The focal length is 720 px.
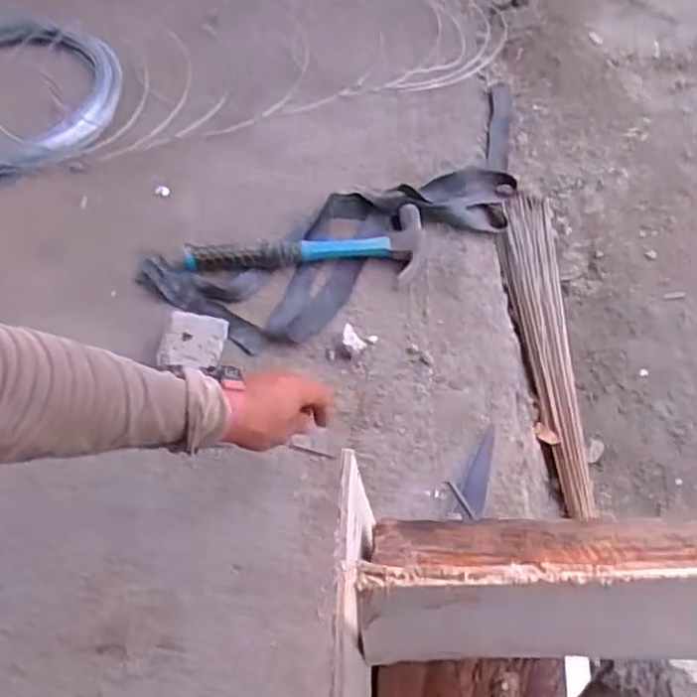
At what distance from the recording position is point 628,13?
1079 mm

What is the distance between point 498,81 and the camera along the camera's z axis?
1025mm

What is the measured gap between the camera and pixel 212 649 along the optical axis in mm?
676

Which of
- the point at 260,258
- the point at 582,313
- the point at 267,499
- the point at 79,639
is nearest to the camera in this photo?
the point at 79,639

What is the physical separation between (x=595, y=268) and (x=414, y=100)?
325 mm

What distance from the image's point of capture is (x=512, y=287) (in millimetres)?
907

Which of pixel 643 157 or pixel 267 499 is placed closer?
pixel 267 499

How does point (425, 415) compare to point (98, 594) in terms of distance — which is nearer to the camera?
point (98, 594)

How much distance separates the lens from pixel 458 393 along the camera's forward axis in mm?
825

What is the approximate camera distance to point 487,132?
978mm

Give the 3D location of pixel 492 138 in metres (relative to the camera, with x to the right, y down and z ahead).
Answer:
(0.200, -0.291, 1.003)

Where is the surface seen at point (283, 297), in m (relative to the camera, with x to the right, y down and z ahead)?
(-0.078, -0.062, 0.870)

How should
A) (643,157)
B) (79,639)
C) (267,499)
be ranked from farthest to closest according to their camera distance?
(643,157) → (267,499) → (79,639)

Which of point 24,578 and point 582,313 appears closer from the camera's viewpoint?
point 24,578

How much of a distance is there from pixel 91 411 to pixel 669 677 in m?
0.41

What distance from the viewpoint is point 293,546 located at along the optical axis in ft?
2.38

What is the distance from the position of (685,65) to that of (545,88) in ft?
0.78

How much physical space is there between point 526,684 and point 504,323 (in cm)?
62.1

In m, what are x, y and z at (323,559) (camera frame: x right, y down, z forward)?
(-0.025, 0.210, 0.718)

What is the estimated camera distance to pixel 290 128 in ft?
3.25

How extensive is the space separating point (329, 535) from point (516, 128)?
2.050 feet

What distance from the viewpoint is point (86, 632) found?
2.224 ft

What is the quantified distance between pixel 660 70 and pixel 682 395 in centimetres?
49.8
